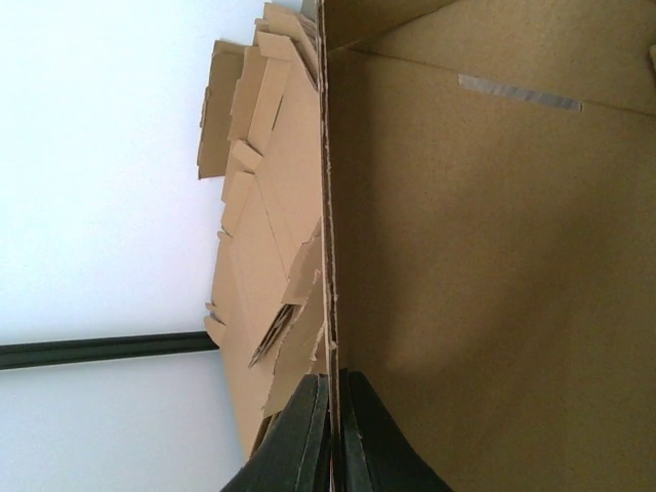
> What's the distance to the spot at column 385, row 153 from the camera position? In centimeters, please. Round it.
It's roughly 16 centimeters from the lens.
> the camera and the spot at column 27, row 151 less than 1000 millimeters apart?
yes
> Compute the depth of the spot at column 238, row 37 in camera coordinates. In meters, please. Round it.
It's about 0.51 meters away.
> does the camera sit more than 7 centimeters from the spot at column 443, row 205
yes
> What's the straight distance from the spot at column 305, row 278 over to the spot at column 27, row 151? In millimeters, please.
Roughly 411 millimeters.
